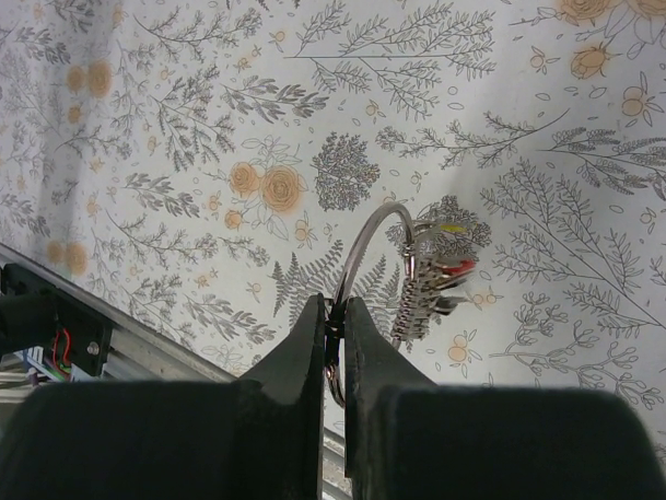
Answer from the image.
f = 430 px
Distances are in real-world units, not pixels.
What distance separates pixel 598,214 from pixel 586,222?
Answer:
About 0.3 inches.
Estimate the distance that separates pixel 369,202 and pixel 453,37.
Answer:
About 5.1 inches.
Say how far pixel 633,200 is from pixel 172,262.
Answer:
About 15.3 inches.
